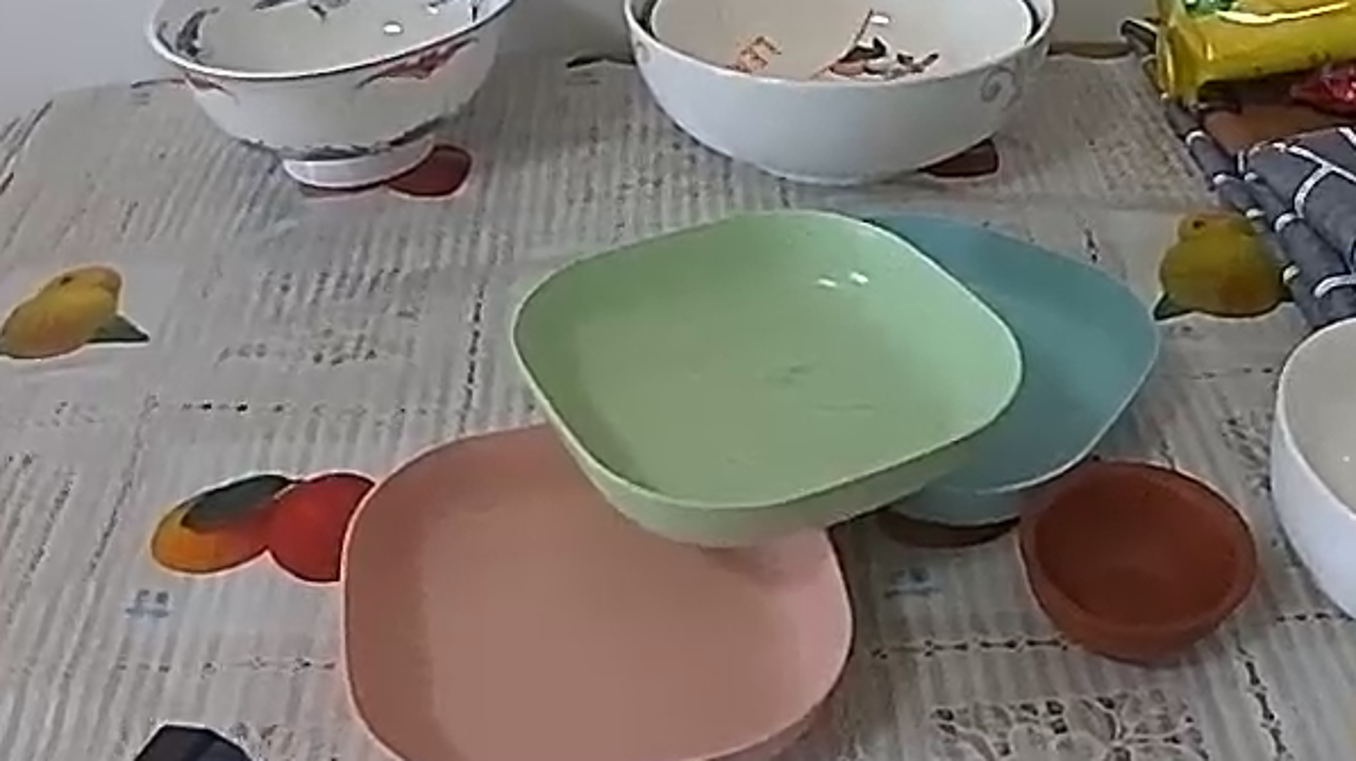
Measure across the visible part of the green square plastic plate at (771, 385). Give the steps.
Actual size ≈ 14.4 cm
Edges: (557, 433), (994, 310)
Size in the image = √((994 − 557)² + (433 − 310)²) = 454 px
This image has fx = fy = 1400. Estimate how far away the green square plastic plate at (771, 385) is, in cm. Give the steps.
Depth = focal length × actual size ÷ size in the image = 1400 × 14.4 ÷ 454 = 44.4 cm
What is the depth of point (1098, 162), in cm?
65.0
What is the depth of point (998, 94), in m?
0.590
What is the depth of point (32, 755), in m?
0.357
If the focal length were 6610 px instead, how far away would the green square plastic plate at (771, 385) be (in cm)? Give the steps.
Depth = focal length × actual size ÷ size in the image = 6610 × 14.4 ÷ 454 = 209.7 cm
